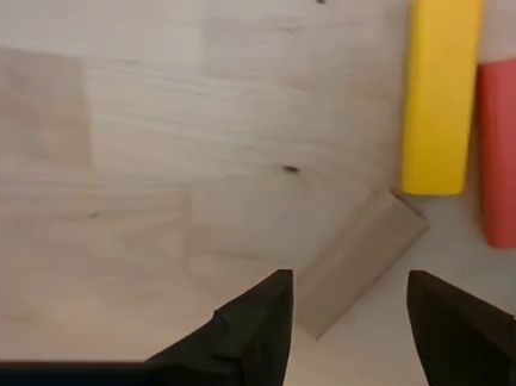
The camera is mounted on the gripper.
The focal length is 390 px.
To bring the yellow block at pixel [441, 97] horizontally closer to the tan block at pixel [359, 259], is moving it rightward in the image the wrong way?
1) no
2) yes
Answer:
2
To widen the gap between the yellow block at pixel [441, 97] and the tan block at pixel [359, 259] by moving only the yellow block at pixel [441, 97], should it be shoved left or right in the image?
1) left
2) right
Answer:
2
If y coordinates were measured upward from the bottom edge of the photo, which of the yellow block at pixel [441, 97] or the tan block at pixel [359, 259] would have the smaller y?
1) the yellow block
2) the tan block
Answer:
2
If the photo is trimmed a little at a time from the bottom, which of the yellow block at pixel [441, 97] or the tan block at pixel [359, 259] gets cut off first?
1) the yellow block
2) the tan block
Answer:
2
